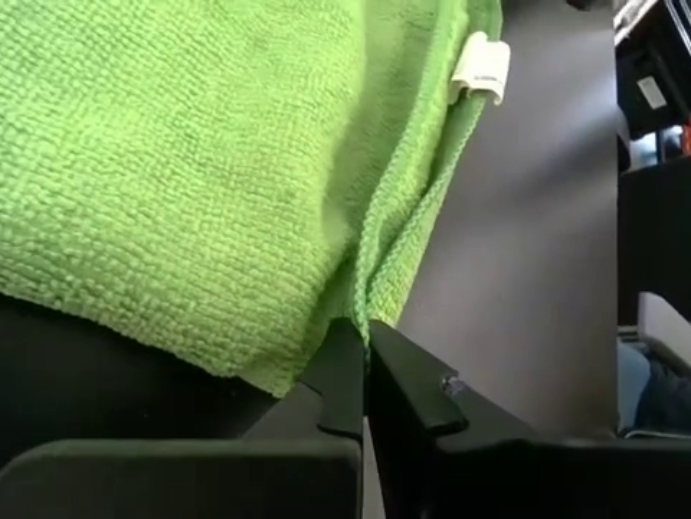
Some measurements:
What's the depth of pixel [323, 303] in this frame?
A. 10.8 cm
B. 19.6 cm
A
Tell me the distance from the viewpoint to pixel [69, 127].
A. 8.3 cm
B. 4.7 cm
A
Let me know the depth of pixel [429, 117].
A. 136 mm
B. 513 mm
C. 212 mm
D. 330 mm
A
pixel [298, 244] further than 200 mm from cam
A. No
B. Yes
A
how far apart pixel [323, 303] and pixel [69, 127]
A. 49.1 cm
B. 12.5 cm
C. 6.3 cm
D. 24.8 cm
C
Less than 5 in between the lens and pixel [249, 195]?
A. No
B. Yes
B
